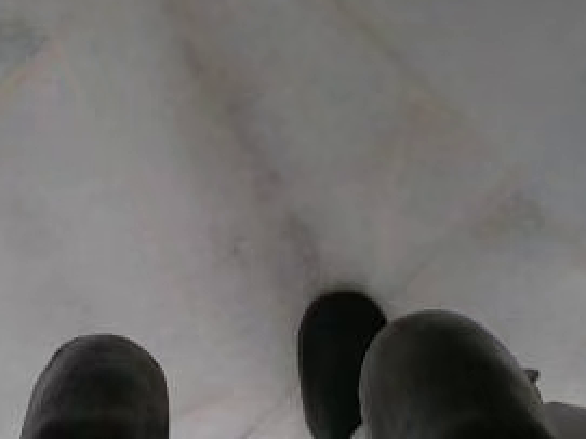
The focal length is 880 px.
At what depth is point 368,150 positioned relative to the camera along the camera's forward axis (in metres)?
0.641

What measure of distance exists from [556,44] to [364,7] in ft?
0.456

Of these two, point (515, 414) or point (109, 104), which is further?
point (109, 104)

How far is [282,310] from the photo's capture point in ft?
2.093

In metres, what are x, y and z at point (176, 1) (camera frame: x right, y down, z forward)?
(-0.085, -0.155, 0.645)

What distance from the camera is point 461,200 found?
64.4 cm

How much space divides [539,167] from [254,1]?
0.234 m

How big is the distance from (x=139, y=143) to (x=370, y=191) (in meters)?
0.169

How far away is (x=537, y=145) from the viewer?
651 mm

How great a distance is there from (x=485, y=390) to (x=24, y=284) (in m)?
0.591

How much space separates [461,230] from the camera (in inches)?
25.35

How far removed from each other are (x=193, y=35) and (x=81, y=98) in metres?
0.092

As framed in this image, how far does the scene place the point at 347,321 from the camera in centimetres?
61.7

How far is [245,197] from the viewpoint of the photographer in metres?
0.636

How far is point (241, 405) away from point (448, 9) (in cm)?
31.9

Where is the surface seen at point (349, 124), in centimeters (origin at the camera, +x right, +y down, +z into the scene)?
(3.8, -6.6, 64.0)

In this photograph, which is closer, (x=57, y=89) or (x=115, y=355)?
(x=115, y=355)

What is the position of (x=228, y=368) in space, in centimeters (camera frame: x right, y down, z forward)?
(-4.8, 10.9, 63.7)

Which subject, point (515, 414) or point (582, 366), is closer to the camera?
point (515, 414)

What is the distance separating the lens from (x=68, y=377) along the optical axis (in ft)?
0.290

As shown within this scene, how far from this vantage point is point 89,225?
2.079 ft
